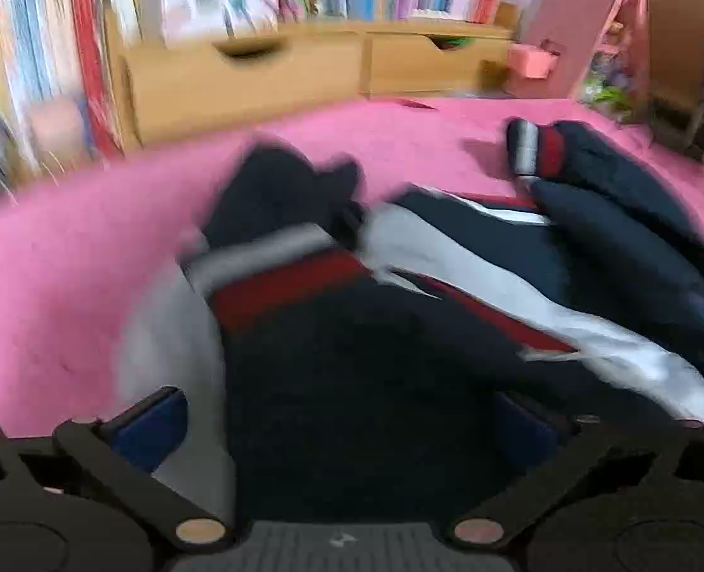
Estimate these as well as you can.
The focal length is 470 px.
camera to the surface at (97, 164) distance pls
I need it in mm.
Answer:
roughly 344 mm
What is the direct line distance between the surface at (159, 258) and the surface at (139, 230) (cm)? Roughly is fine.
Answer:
roughly 4 cm
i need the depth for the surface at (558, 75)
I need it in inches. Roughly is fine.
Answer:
roughly 18 in
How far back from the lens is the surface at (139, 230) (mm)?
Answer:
roughly 273 mm
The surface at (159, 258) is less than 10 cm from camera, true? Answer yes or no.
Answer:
no
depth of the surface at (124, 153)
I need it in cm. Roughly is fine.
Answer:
roughly 36 cm
